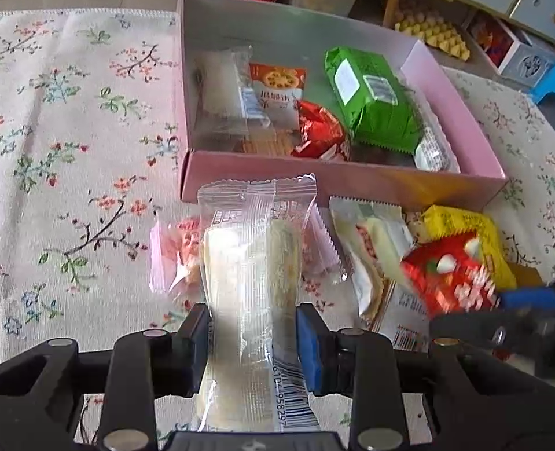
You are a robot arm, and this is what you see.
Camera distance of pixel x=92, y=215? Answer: The depth is 23.5 centimetres.
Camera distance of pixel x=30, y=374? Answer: The depth is 7.7 centimetres.
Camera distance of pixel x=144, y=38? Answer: The depth is 34.1 centimetres.
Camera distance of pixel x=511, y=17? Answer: The depth is 112.7 centimetres.
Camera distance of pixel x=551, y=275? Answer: The depth is 32.4 centimetres.
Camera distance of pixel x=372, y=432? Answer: The depth is 6.3 centimetres.
